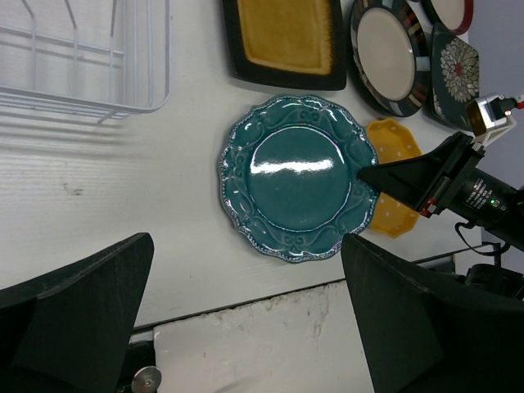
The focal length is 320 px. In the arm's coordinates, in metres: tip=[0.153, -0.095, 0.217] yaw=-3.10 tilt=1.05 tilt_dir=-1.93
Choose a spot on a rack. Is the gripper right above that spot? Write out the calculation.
Rack: pixel (74, 60)
Spot straight below the gripper: (138, 225)
Offset right in the image ≈ -0.062 m
Offset up in the image ≈ 0.153 m
Image right, in the arm's axes = (cos(yaw), sin(yaw)) = (cos(-3.10), sin(-3.10)) = (-0.999, -0.042)
Image up, in the arm's axes = (-sin(yaw), cos(yaw)) = (0.042, -0.999)
Move = offset right × image right + offset up × image up = -0.062 × (-0.999, -0.042) + 0.153 × (0.042, -0.999) = (0.068, -0.150) m
Target = tip + move = (0.153, -0.095) + (0.068, -0.150) = (0.221, -0.245) m
Distance to move = √(0.068² + (-0.150)²) = 0.165 m
Lined up (within 0.02 m)? 0.165 ≥ 0.02, so no
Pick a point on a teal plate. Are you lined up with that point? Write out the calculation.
Teal plate: pixel (293, 155)
Spot straight below the gripper: (138, 225)
Offset right in the image ≈ 0.181 m
Offset up in the image ≈ 0.086 m
Image right, in the arm's axes = (cos(yaw), sin(yaw)) = (cos(-3.10), sin(-3.10)) = (-0.999, -0.042)
Image up, in the arm's axes = (-sin(yaw), cos(yaw)) = (0.042, -0.999)
Move = offset right × image right + offset up × image up = 0.181 × (-0.999, -0.042) + 0.086 × (0.042, -0.999) = (-0.177, -0.094) m
Target = tip + move = (0.153, -0.095) + (-0.177, -0.094) = (-0.024, -0.189) m
Distance to move = √((-0.177)² + (-0.094)²) = 0.200 m
Lined up (within 0.02 m)? 0.200 ≥ 0.02, so no
